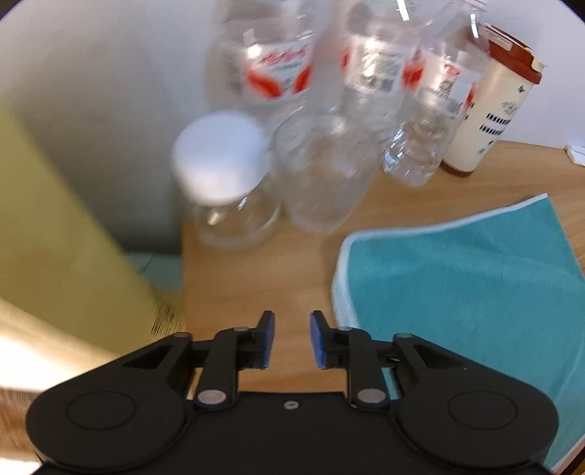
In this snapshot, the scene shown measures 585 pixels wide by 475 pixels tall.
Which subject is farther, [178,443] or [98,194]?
[98,194]

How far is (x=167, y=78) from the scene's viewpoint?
0.216 m

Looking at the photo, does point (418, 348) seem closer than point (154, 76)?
Yes

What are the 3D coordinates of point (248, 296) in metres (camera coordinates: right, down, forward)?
(-0.042, 0.043, 0.248)

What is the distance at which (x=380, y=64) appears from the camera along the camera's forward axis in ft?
0.575

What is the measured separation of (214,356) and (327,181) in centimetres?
18.6

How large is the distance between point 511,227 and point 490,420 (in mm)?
347

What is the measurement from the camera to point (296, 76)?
195mm

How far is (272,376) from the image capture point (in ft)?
0.707

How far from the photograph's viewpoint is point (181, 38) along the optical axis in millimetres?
182

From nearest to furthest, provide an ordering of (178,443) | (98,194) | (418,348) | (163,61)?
(178,443) → (418,348) → (163,61) → (98,194)

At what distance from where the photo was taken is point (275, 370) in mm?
218

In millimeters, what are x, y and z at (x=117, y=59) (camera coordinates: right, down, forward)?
(-175, -189, 179)

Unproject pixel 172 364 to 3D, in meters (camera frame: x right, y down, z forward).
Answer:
(-0.036, 0.034, 0.071)

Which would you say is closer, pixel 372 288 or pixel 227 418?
pixel 227 418

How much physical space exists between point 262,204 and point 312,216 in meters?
0.049

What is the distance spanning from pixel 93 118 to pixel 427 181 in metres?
0.414

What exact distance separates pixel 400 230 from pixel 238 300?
178mm

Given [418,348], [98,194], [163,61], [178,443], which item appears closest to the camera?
[178,443]

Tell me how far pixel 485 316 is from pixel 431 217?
12.9 cm

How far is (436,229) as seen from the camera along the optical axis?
274 millimetres

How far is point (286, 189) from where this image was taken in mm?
239

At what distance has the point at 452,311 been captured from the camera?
235mm
